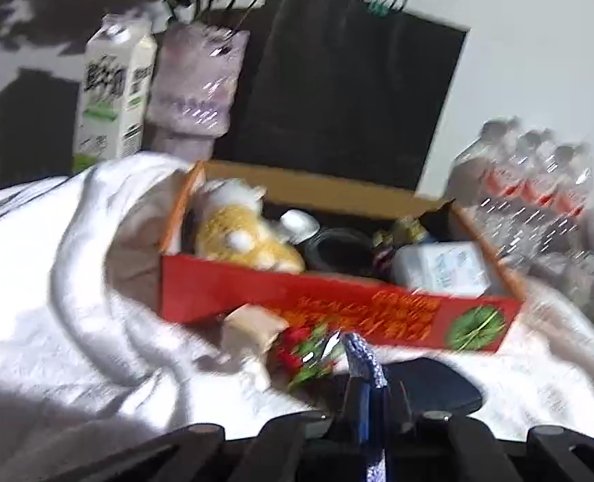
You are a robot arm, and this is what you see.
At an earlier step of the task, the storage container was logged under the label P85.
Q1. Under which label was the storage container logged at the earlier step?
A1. P85

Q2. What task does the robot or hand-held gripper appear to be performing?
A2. Tidying up small items

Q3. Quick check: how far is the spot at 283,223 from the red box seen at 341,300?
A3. 169 mm.

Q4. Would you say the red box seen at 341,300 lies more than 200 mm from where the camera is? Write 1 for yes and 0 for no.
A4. 1

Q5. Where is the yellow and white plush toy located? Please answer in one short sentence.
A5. The plush toy is inside the open red box.

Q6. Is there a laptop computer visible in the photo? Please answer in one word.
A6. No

